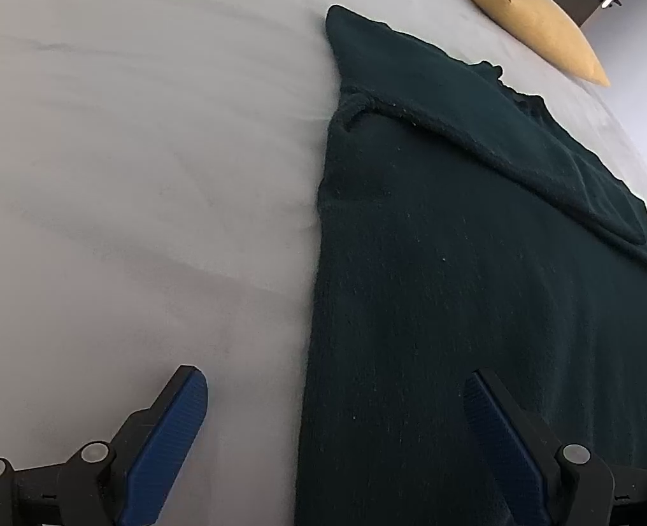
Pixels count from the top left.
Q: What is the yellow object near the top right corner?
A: A cushion or pillow
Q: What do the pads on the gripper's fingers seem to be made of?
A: Ridged blue rubber or plastic
Q: Is the yellow cushion located at (x=530, y=16) more remote from the camera than the pale bed sheet located at (x=92, y=143)? Answer yes or no.
A: yes
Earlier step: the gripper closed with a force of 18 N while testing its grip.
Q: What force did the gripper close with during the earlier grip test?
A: 18 N
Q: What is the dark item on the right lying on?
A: It is lying on a pale sheet.
